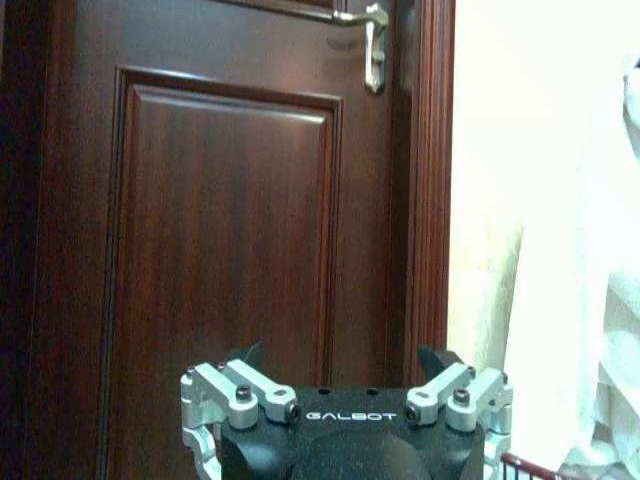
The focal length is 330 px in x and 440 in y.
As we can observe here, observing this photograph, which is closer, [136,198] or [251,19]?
[136,198]

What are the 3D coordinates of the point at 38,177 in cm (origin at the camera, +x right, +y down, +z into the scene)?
(-51.1, -8.8, 57.0)

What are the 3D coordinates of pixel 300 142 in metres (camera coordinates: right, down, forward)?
(-0.053, -0.158, 0.676)

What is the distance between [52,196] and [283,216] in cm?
41.7

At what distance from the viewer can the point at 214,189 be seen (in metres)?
0.641

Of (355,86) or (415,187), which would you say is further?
(355,86)

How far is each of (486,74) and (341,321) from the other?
1.562 ft

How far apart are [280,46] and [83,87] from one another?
37.5cm

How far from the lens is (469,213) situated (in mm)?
632

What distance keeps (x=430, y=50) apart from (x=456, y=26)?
0.084 metres

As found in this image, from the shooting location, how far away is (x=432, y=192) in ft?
1.965

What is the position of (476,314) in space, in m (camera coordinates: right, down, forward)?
(0.290, 0.103, 0.626)

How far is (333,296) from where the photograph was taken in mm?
680

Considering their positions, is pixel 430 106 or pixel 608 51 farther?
pixel 608 51

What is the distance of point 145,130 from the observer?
61.8cm

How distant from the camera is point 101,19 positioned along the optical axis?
1.990 ft

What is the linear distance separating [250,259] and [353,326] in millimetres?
238

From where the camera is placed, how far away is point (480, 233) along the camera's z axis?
0.634 meters

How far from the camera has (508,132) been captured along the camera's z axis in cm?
65.4

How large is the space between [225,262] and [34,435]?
395mm

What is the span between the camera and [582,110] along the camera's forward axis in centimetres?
68.8
